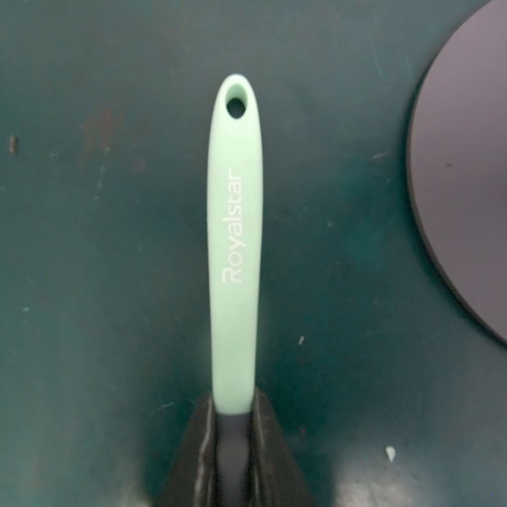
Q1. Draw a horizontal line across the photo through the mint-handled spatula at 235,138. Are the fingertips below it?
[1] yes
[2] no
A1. [1]

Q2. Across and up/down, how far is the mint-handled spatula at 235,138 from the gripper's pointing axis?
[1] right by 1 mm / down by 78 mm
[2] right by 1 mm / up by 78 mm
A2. [2]

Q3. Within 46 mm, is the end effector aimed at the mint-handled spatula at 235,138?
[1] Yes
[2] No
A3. [2]

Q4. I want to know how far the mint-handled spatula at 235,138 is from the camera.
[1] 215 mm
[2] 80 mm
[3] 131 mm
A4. [2]

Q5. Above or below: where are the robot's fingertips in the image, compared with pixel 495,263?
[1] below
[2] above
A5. [1]

